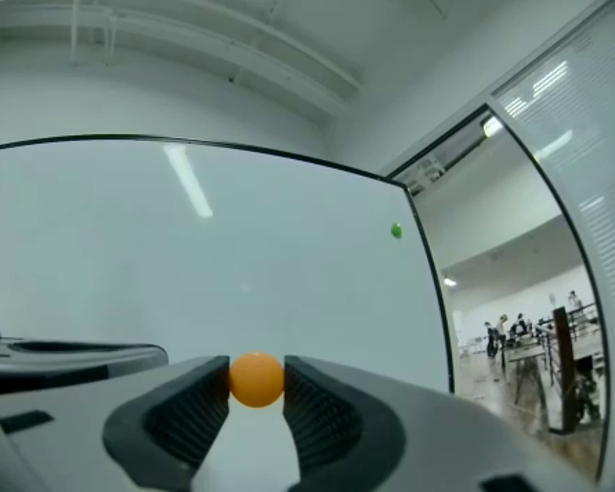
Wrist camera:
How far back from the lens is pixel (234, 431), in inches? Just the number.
8
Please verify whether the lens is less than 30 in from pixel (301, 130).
Nope
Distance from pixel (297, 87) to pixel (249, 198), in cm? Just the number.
177
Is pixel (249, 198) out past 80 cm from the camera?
Nope
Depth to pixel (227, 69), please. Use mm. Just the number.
1415
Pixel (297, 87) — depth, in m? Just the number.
1.58
